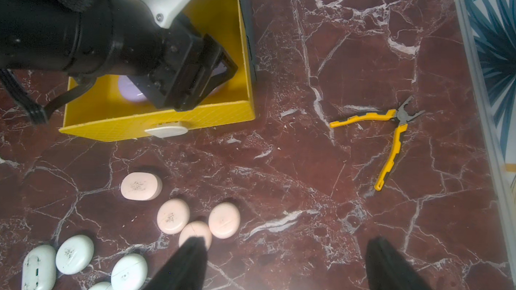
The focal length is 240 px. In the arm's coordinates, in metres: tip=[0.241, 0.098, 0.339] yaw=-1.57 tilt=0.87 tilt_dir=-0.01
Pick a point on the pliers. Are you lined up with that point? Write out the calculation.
Pliers: at (395, 139)
Going straight down, the gripper lands at: (284, 229)
Error right in the picture ≈ 0.195 m
Error up in the picture ≈ 0.135 m
Picture right, in the arm's axes = (cos(yaw), sin(yaw)) = (cos(-1.57), sin(-1.57)) = (0.001, -1.000)
Picture up, in the arm's axes = (-sin(yaw), cos(yaw)) = (1.000, 0.001)
Move = error right * picture right + error up * picture up = 0.195 * (0.001, -1.000) + 0.135 * (1.000, 0.001) = (0.135, -0.195) m
New position = tip + move = (0.241, 0.098) + (0.135, -0.195) = (0.376, -0.097) m
Length of the move = sqrt(0.135^2 + (-0.195)^2) = 0.237 m
Lined up (within 0.02 m)? 0.237 >= 0.02, so no
